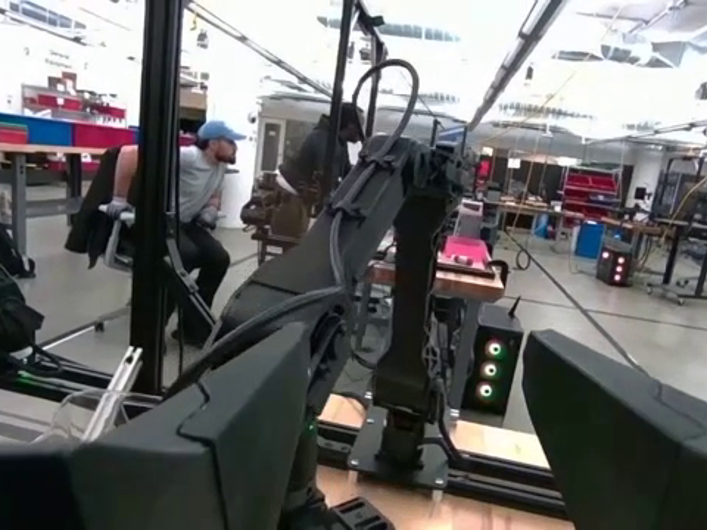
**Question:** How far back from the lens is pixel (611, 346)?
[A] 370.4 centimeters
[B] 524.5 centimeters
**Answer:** A

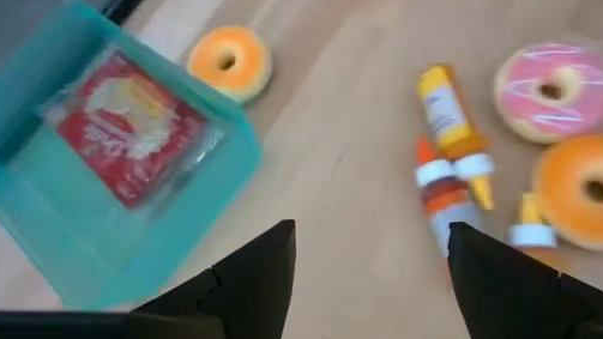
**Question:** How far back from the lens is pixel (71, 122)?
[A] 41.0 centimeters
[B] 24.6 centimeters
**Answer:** A

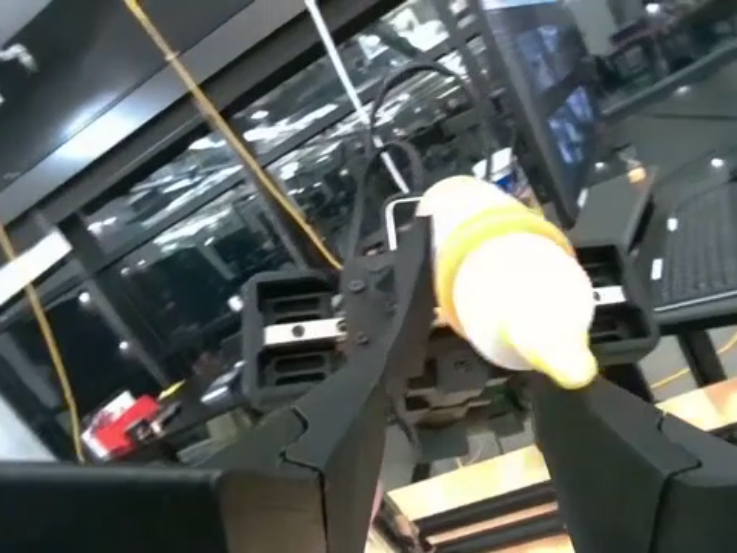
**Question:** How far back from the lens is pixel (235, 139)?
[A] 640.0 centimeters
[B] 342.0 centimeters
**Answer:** B

